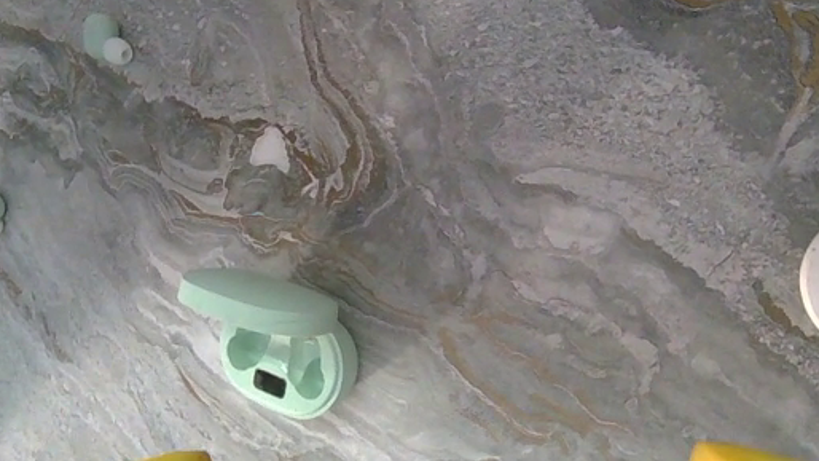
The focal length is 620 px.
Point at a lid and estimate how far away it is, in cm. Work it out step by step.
Position in the image: (260, 303)
Opposite edges: (182, 283), (335, 322)
Apparent size = √((335 - 182)² + (322 - 283)²) = 158 px
True size ≈ 5.3 cm
Distance = focal length · true size / apparent size = 620 · 5.3 / 158 = 20.8 cm
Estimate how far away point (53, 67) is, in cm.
32.3
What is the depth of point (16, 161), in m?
0.336
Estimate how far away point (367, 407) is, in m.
0.239
